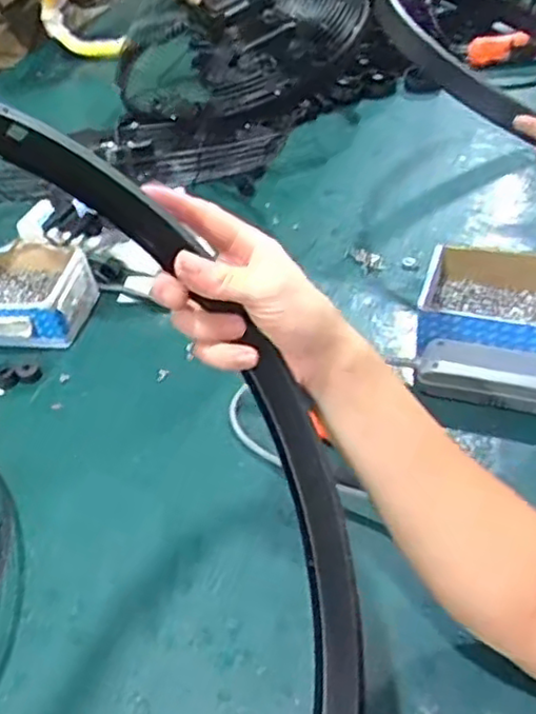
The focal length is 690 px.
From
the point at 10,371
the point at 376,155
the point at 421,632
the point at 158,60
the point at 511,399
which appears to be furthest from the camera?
the point at 158,60

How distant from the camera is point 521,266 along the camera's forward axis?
2.327 feet

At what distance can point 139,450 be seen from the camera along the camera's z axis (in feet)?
2.23

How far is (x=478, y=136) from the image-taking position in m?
1.01

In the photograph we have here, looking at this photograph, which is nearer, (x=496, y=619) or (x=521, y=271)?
(x=496, y=619)

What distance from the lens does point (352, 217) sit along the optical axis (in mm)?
914

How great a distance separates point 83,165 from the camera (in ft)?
1.21

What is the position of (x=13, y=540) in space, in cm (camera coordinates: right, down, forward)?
(-22.8, 16.4, 60.9)

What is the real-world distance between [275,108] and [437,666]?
35.59 inches

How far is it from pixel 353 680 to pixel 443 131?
0.85m

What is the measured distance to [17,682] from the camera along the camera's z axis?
0.52 metres

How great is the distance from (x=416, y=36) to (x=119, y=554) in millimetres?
630

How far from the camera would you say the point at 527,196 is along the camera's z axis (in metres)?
0.89

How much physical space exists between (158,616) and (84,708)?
83mm

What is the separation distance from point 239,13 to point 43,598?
879mm

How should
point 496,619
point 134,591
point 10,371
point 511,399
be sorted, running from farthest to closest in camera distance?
point 10,371
point 511,399
point 134,591
point 496,619

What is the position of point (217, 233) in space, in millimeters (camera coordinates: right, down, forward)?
(-32, -79, 436)

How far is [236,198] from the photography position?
0.97 m

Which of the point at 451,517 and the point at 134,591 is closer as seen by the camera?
the point at 451,517

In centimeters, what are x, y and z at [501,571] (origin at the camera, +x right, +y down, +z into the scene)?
(14.2, 13.1, 43.9)

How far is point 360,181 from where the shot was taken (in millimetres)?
985

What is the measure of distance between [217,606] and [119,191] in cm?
34.1

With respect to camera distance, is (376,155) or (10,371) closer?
(10,371)
